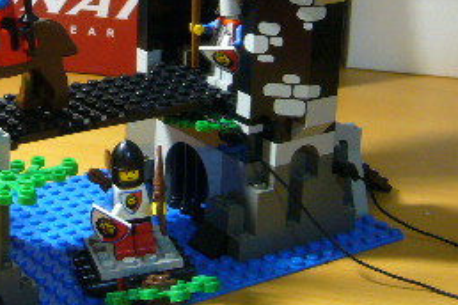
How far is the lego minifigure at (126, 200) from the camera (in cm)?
43.8
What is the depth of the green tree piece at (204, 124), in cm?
48.5
